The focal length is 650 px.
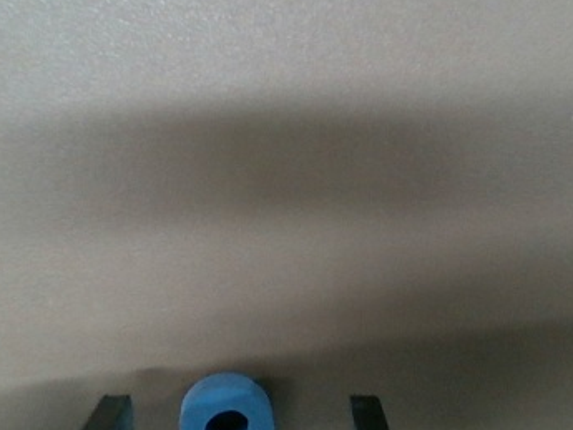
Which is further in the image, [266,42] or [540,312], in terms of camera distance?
[540,312]

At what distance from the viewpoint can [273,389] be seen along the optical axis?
179mm

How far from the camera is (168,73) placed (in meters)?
0.155

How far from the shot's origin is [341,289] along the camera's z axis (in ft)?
0.567

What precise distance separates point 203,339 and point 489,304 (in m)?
0.078

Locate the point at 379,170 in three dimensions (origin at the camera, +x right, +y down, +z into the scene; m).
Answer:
(0.024, -0.012, 0.166)

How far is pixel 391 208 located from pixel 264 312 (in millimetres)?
43

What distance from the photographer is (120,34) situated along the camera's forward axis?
0.152 meters

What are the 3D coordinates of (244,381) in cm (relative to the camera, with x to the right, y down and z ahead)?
(-1.1, 4.4, 17.4)

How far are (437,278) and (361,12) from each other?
0.238ft

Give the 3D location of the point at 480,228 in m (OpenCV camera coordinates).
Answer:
(0.051, 0.003, 0.172)

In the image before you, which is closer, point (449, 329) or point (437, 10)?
point (437, 10)

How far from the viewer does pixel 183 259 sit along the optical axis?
6.59 inches

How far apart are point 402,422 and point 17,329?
4.25 inches

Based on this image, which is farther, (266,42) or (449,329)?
(449,329)

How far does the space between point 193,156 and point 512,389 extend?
0.110 m

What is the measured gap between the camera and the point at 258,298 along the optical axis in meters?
0.172

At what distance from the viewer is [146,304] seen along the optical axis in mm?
170

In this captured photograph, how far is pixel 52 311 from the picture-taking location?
0.168 metres

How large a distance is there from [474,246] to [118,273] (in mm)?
94

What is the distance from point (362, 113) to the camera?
6.36 inches
